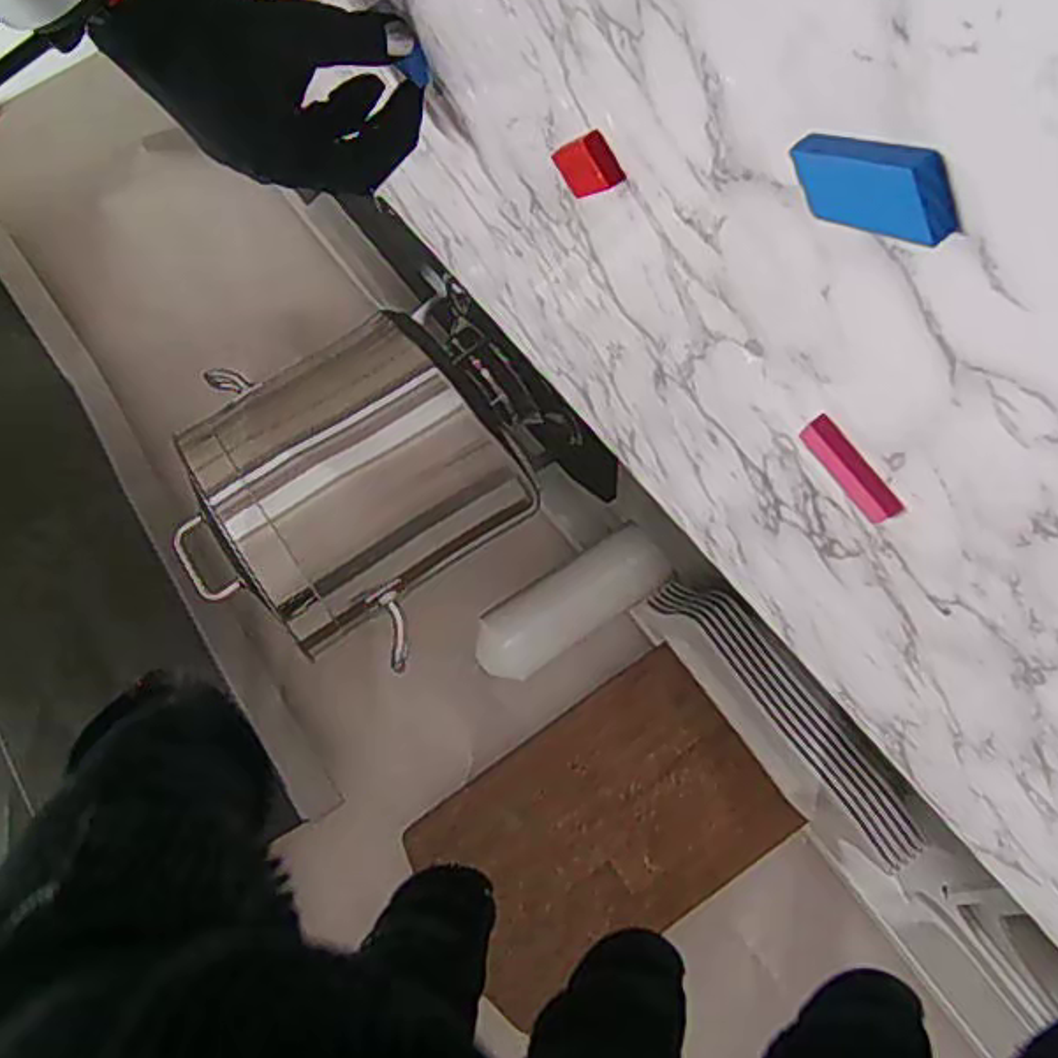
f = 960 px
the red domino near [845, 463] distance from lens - 340 millimetres
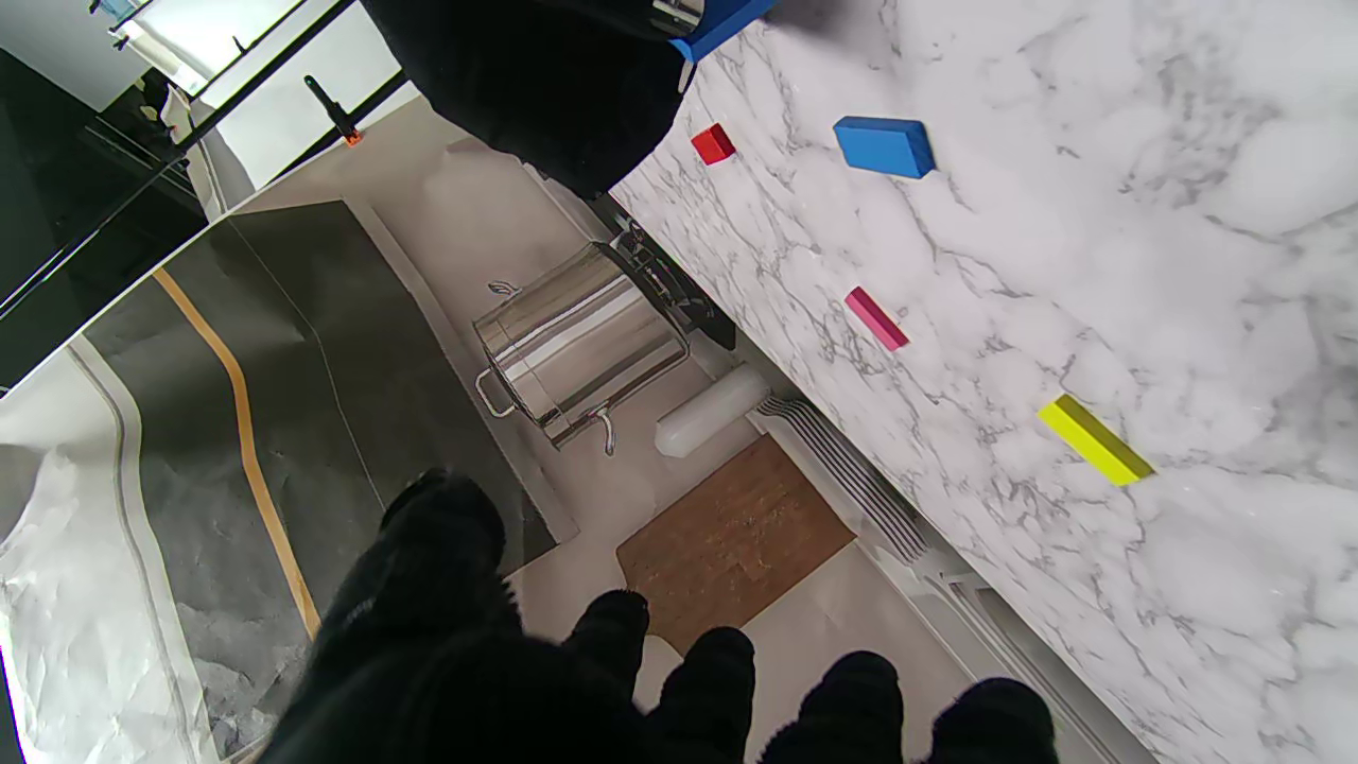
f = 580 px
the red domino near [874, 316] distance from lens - 342 millimetres
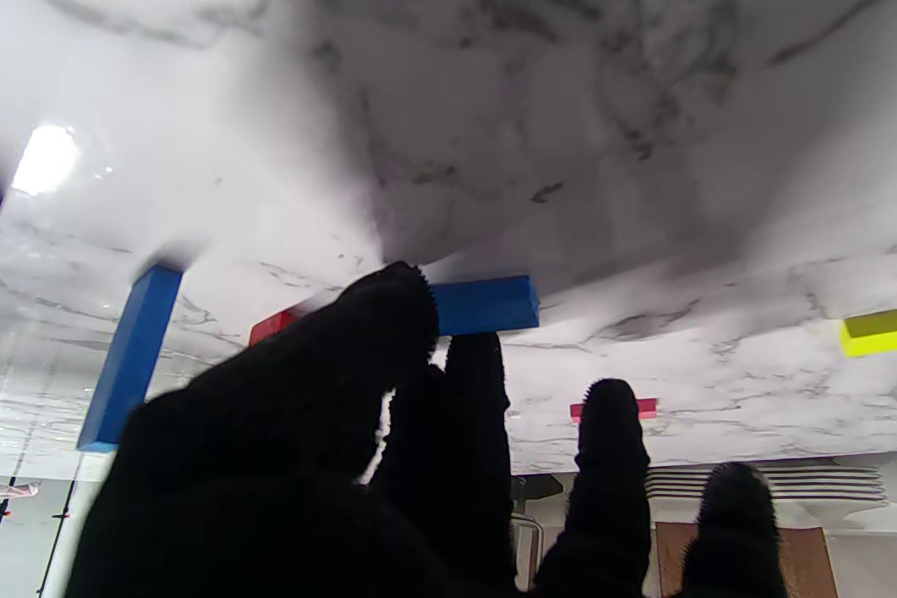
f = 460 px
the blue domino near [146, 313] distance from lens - 109 millimetres
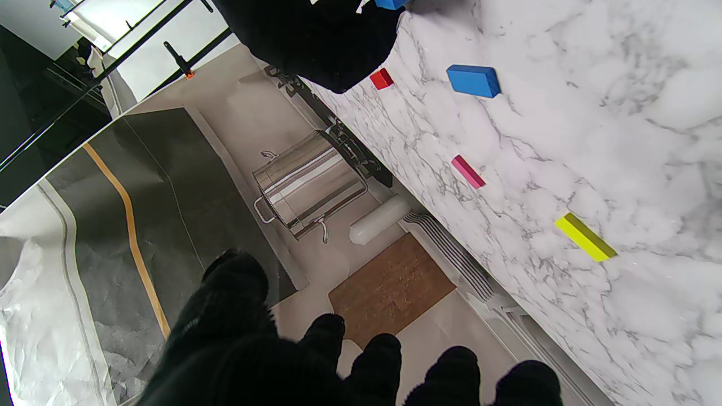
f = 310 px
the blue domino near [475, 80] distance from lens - 216 millimetres
